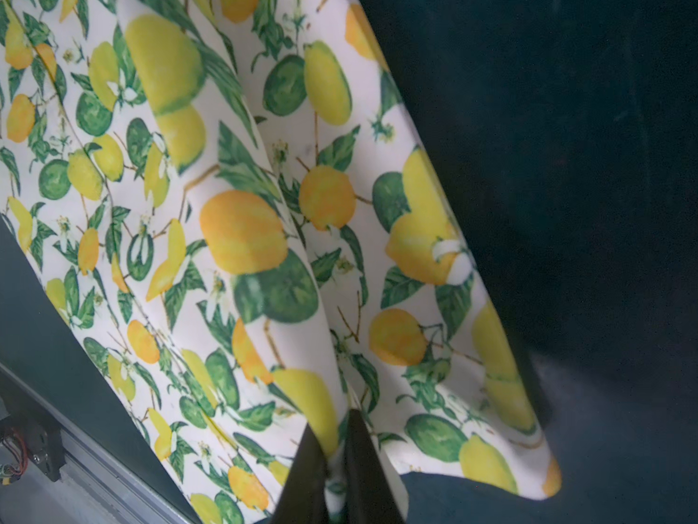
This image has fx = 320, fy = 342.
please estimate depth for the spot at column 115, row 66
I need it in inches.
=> The depth is 4.8 in.
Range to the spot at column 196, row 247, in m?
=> Somewhere near 0.128 m.
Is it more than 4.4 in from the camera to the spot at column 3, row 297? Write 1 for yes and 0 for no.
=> 1
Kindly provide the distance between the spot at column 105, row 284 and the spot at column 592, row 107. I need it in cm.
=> I get 21.5 cm.
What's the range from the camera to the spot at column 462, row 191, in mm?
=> The depth is 105 mm.
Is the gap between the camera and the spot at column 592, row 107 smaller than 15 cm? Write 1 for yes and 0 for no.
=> 1
